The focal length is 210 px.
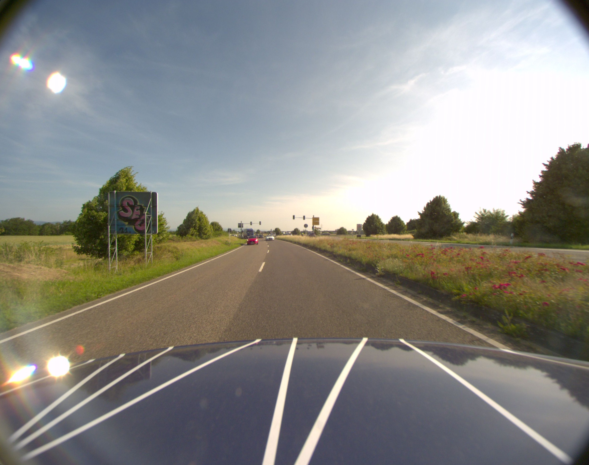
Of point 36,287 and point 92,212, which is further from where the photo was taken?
point 92,212

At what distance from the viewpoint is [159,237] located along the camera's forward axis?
50.2ft

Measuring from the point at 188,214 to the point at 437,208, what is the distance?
128 ft

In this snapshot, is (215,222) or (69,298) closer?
(69,298)

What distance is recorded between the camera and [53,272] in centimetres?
760

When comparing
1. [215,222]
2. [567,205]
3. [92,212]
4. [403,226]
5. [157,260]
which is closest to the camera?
[157,260]

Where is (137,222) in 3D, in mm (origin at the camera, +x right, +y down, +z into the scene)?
(-8627, -654, 11292)

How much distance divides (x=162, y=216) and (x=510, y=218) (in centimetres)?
5349

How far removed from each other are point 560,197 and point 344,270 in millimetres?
24960

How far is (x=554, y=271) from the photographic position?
5.16 meters

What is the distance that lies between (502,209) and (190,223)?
57.3 meters

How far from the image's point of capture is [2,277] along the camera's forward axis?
5561 millimetres

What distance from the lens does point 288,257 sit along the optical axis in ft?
47.7

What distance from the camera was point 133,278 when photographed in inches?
353

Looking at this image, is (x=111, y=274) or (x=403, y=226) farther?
(x=403, y=226)

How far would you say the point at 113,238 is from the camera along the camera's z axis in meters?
12.4

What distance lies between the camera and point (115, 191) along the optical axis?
1384cm

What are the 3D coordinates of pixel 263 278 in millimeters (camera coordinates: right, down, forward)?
(-1217, 1661, 7886)

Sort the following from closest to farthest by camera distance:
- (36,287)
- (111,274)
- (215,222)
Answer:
(36,287), (111,274), (215,222)

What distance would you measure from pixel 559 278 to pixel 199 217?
31467 millimetres

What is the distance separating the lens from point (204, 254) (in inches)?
682

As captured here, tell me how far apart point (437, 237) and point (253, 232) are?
60230 millimetres

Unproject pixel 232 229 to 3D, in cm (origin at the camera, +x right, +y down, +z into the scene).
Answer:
(-912, -75, 2967)
